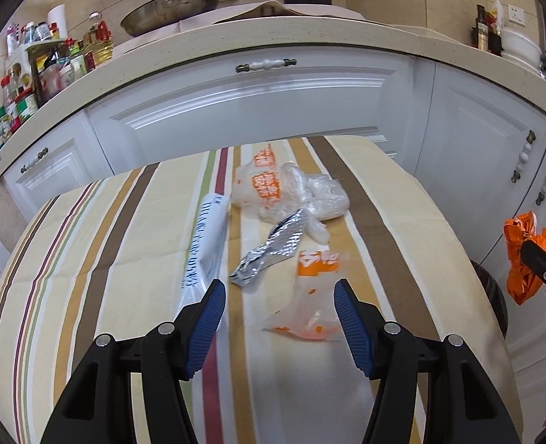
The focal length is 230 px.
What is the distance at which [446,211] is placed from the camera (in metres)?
0.519

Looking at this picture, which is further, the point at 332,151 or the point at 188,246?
the point at 332,151

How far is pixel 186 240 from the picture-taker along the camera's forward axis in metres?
0.223

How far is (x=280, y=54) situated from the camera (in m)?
0.375

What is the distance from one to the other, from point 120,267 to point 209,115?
0.359 meters

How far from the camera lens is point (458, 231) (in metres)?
0.482

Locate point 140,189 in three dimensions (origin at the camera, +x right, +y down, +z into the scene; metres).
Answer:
(-0.209, -0.053, 0.315)

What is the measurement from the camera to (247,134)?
0.489 m

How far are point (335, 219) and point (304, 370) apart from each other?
14.3 centimetres

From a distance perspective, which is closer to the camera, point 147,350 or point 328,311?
point 147,350

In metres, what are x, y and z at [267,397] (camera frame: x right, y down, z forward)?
(-0.005, 0.111, 0.115)

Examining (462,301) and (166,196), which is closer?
(462,301)

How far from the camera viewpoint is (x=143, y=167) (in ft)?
1.216

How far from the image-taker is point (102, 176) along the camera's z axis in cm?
43.6

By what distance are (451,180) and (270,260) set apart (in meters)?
0.579

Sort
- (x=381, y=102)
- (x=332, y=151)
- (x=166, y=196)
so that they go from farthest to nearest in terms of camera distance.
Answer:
(x=381, y=102) > (x=332, y=151) > (x=166, y=196)

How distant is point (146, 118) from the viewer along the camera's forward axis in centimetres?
39.9

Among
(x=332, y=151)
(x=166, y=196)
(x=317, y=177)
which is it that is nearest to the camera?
(x=317, y=177)

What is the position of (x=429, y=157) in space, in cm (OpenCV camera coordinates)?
(45.2, -19.1, 53.3)

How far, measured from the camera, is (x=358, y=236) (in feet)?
0.658

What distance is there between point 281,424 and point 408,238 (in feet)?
0.623

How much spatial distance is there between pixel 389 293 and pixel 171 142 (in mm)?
492

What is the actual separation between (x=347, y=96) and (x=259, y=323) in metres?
0.531
